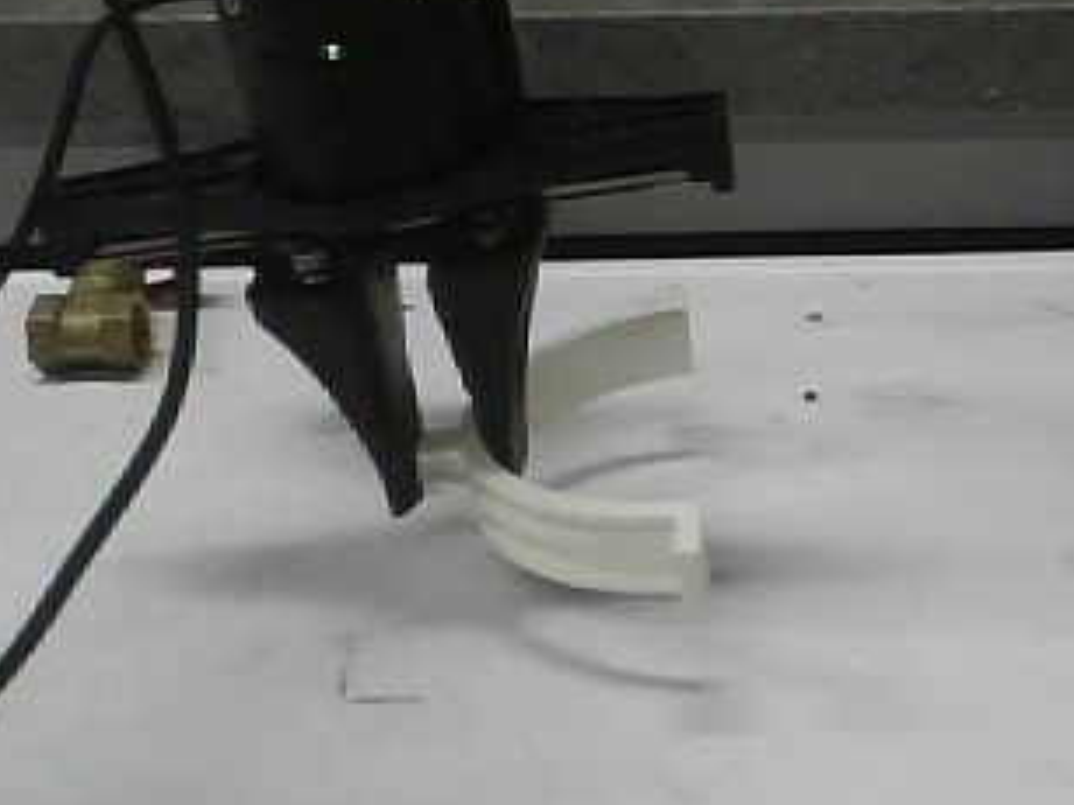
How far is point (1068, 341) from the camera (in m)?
0.585
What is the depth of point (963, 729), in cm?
38.9
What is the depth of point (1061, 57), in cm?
61.9
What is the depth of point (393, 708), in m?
0.400
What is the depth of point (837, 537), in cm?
47.0
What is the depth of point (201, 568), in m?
0.457
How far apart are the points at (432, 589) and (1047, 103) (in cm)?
30.8
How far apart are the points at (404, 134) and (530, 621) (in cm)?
12.8
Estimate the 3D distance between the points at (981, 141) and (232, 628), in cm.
34.9
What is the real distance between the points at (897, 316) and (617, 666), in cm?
23.2
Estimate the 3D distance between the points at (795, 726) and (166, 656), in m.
0.156
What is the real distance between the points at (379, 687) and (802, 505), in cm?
13.7
